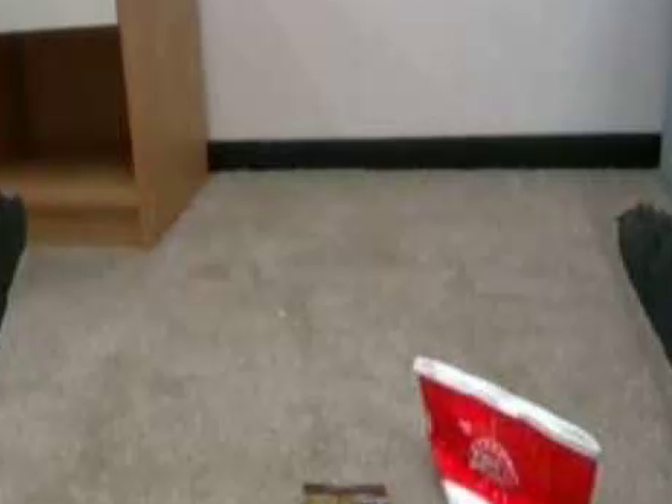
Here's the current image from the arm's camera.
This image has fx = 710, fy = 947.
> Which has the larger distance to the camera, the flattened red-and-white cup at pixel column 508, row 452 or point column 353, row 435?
point column 353, row 435
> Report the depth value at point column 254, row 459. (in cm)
71.8 centimetres
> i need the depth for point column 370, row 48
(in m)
1.327 metres
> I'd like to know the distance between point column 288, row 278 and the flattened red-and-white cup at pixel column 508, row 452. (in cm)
47.2 centimetres
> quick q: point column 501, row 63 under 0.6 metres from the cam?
no
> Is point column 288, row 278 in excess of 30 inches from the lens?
yes
